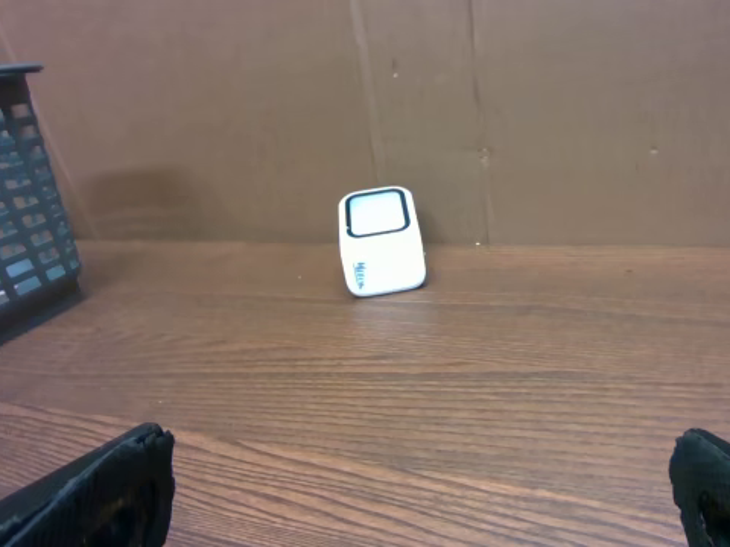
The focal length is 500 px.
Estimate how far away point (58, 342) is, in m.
0.543
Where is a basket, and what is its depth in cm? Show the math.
Location: (17, 260)
Endpoints: (17, 66), (17, 318)
Size in pixels = 318 - 66 = 252 px
Real size: about 27.8 cm
Depth = focal length * real size / size in pixels = 500 * 27.8 / 252 = 55.2 cm
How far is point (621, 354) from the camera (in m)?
0.406
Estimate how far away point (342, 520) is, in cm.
29.6
